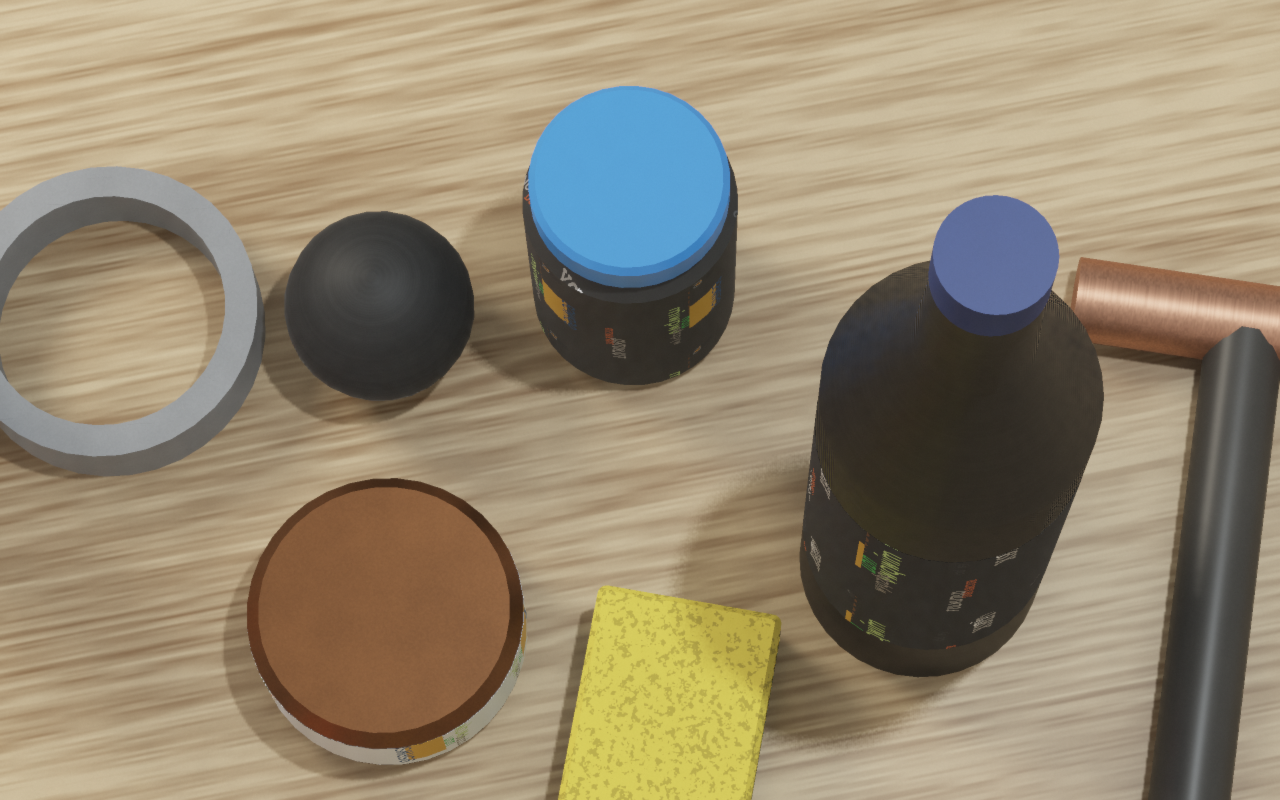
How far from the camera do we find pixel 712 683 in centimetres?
112.5

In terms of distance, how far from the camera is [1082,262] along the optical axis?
116.6cm

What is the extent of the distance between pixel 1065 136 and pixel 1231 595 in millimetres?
167

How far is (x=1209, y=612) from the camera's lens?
3.713ft

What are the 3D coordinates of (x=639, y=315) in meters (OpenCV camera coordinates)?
(0.000, -0.025, 1.105)

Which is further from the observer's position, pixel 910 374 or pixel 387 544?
pixel 387 544

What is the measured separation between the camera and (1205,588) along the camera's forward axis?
1.134 m

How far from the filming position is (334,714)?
1.116 m

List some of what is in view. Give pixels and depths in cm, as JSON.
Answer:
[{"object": "bottle", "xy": [948, 446], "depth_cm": 94.9}]

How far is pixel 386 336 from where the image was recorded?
1.130 m

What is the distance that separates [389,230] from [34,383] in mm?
133

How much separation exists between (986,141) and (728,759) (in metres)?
0.228

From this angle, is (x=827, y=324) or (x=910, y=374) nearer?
(x=910, y=374)

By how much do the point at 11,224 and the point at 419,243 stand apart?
13.6 centimetres

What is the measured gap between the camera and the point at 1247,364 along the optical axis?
45.43 inches

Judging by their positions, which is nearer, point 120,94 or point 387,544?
point 387,544

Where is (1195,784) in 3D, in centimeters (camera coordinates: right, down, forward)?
(16.8, 11.6, 111.7)

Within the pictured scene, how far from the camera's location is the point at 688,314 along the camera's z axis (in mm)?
1120
